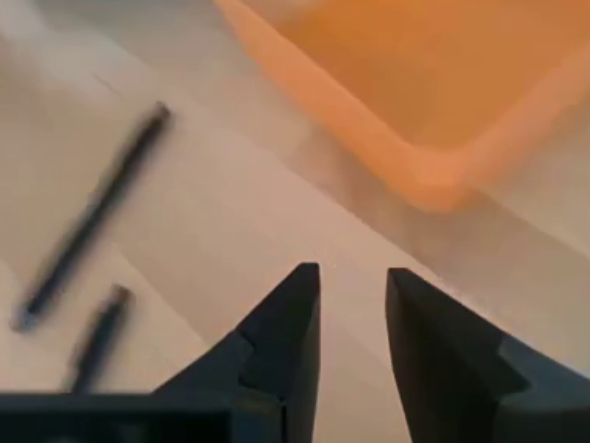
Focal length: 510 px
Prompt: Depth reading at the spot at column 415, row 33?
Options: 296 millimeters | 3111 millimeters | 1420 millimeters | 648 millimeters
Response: 296 millimeters

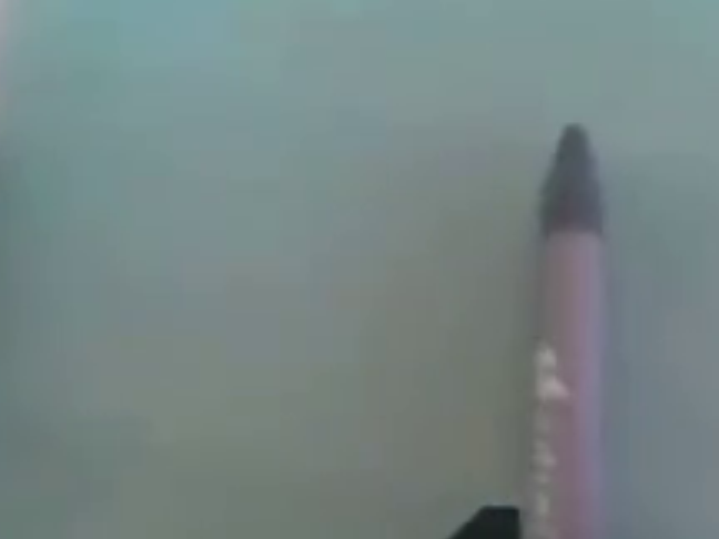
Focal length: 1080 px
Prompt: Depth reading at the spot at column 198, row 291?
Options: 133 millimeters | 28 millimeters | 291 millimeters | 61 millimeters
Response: 133 millimeters

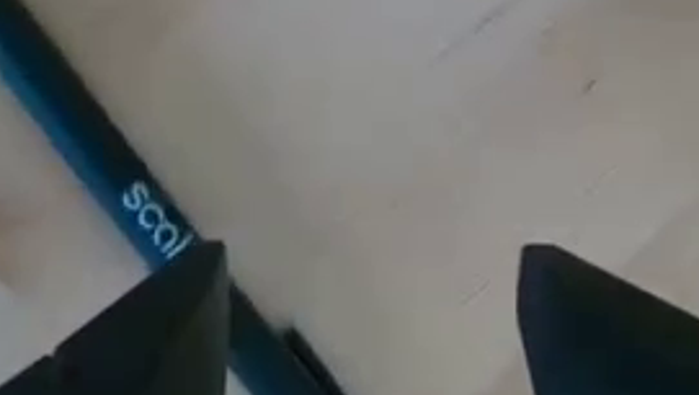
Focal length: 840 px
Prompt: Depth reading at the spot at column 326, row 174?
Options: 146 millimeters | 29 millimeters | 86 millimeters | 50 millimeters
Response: 146 millimeters

